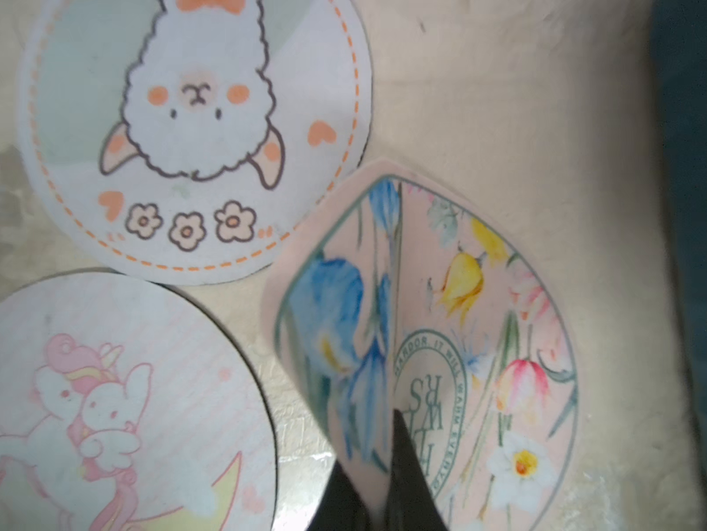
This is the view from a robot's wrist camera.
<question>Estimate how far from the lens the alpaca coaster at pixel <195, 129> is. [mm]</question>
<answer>I'd say 157 mm.</answer>
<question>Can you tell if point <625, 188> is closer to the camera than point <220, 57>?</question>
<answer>Yes</answer>
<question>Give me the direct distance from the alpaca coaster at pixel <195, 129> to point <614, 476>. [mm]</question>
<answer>roughly 258 mm</answer>
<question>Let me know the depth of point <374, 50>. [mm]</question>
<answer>151 mm, roughly.</answer>
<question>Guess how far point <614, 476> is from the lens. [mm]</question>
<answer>Maybe 132 mm.</answer>
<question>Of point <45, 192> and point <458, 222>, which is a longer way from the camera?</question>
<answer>Point <45, 192>, it's more distant.</answer>
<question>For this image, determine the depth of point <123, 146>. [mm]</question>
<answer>Estimated at 161 mm.</answer>
